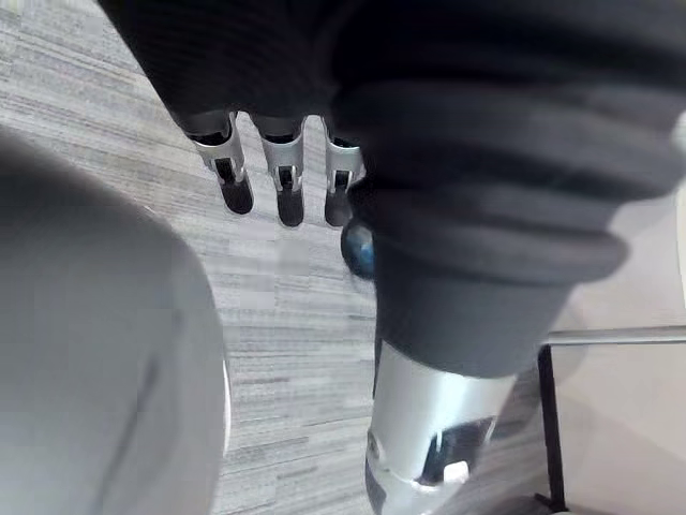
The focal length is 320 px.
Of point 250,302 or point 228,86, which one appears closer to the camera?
point 228,86

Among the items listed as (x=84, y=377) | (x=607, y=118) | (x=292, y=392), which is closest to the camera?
(x=607, y=118)

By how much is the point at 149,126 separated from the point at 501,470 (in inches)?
52.40

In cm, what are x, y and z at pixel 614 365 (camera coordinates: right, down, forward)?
(88.4, 33.1, 108.9)

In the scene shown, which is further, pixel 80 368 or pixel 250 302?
pixel 250 302

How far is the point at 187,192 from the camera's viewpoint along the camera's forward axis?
617mm

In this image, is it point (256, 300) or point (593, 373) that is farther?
point (593, 373)

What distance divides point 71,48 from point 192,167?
0.833 feet

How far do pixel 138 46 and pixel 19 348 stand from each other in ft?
0.273

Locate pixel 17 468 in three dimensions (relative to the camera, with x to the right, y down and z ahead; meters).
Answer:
(-0.080, 0.048, 0.075)

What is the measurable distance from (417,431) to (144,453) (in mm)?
99

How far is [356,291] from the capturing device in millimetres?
830

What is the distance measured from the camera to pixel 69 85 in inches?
20.75

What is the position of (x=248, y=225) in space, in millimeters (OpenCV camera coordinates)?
(-219, -87, 685)

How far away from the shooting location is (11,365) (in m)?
0.083

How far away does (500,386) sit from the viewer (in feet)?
0.234

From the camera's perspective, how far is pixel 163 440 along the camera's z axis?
12.4cm

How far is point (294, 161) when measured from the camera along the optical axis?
0.141 m

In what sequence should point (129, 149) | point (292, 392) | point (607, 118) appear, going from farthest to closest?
point (292, 392), point (129, 149), point (607, 118)

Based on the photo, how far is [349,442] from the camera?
29.64 inches

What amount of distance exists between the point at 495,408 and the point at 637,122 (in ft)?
0.202

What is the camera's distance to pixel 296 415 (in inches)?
27.07

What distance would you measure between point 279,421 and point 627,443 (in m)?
1.134
